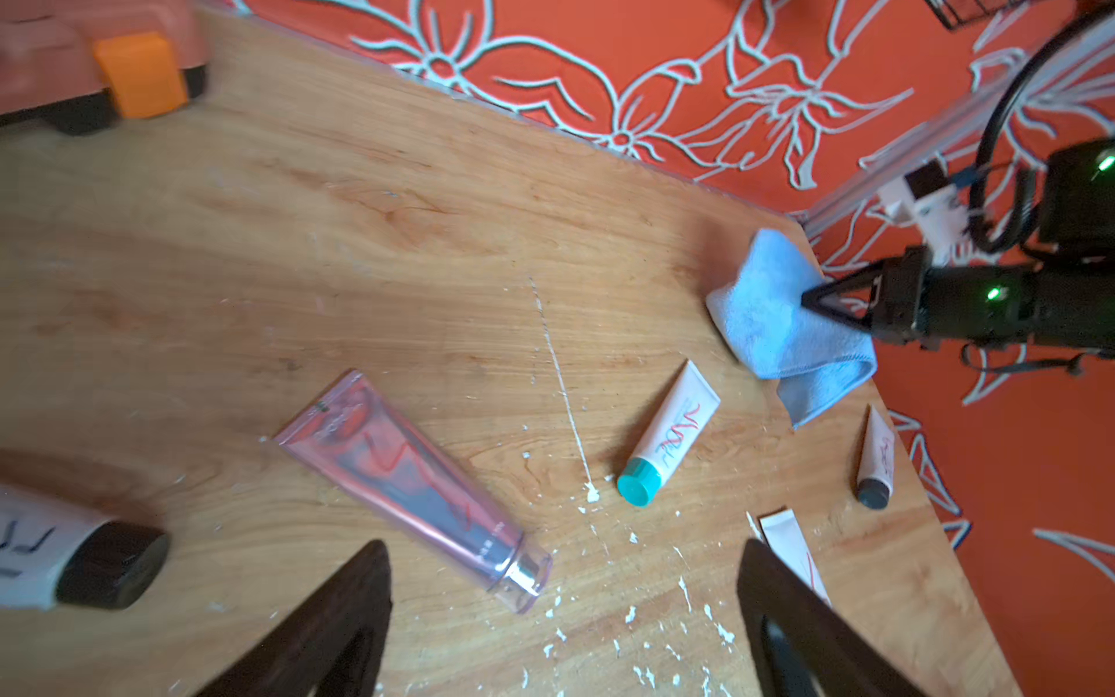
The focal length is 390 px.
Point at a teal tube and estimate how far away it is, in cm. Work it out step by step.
Location: (672, 434)
Edge pixels: (649, 425), (689, 449)
Apparent size = sqrt((689 - 649)^2 + (449 - 425)^2) = 47 px
Real size: about 3.9 cm
Distance from the camera = focal length * real size / apparent size = 390 * 3.9 / 47 = 32.4 cm
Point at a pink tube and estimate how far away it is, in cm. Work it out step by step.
Location: (416, 482)
Edge pixels: (311, 402), (542, 587)
Apparent size = sqrt((542 - 311)^2 + (587 - 402)^2) = 296 px
Real size: about 16.4 cm
Distance from the camera = focal length * real size / apparent size = 390 * 16.4 / 296 = 21.6 cm
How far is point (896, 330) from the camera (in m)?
0.33
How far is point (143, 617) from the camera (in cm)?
16.2
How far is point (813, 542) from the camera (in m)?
0.39
